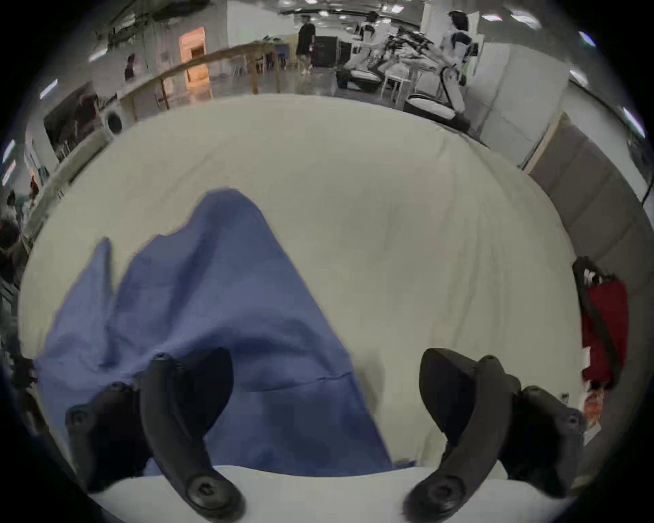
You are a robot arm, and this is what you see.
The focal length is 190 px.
For this photo, is the point at 325,227 or the point at 420,345 closer to the camera? Tell me briefly.

The point at 420,345, by the look of it.

is the point at 457,269 further away than 13 inches from cam

Nope.

Which of the point at 165,209 and the point at 461,174 is the camera farther from? Tell me briefly.

The point at 461,174, by depth.

What's the extra depth of the point at 391,192 beyond the point at 337,259 in inches? Tell me briefly.

2.1 inches farther.

How much distance lies between the point at 461,174 and the point at 165,209, point to point in inches? Tell me briefly.

18.1 inches or so.

